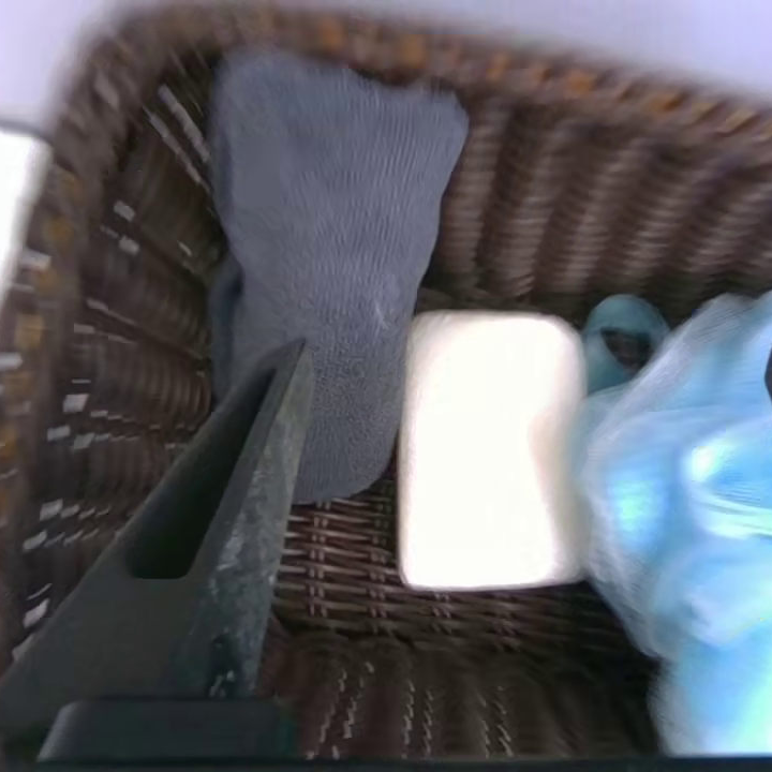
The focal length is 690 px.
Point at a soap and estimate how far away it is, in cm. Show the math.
Pixel: (486, 450)
Edge pixels: (486, 590), (493, 311)
Apparent size = sqrt((493 - 486)^2 + (590 - 311)^2) = 279 px
Real size: about 10.0 cm
Distance = focal length * real size / apparent size = 690 * 10.0 / 279 = 24.7 cm
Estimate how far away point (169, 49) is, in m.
0.165
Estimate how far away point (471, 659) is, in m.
0.236
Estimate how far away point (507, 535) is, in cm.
24.4
